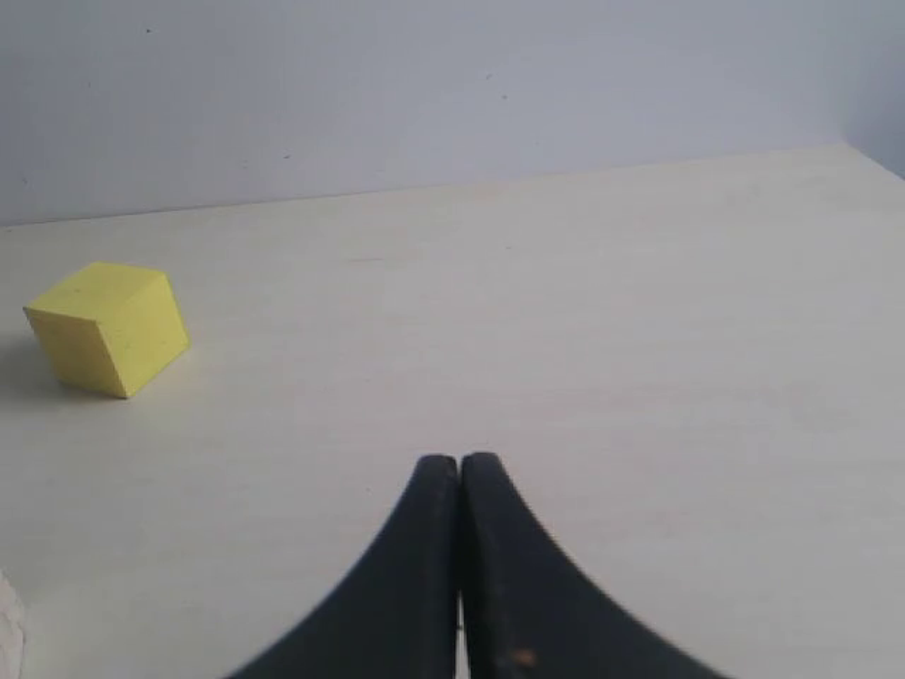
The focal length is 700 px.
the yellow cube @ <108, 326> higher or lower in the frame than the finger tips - higher
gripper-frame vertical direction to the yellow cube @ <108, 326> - down
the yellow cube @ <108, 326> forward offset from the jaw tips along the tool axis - 28.9 cm
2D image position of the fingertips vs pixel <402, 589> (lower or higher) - higher
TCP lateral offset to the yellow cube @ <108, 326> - left 20.1 cm
